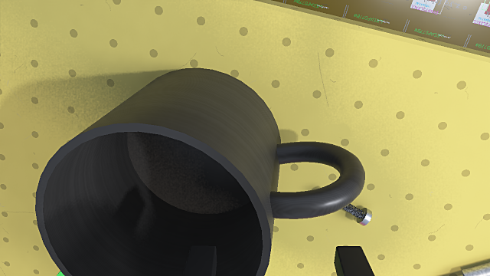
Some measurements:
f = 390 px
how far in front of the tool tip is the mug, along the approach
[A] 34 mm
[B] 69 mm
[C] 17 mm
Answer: [B] 69 mm
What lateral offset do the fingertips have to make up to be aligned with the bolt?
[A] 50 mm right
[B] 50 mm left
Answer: [A] 50 mm right
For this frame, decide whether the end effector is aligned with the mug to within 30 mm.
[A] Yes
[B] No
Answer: [B] No
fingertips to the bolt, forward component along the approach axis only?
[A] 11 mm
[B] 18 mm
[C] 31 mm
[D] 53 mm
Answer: [D] 53 mm
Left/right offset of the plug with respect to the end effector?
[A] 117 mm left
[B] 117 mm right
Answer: [B] 117 mm right
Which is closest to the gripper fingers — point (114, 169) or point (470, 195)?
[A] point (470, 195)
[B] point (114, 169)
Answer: [B] point (114, 169)
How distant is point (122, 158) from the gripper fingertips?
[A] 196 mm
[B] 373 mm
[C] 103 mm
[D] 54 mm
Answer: [C] 103 mm
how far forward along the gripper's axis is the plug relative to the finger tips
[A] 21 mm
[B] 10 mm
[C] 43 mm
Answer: [C] 43 mm
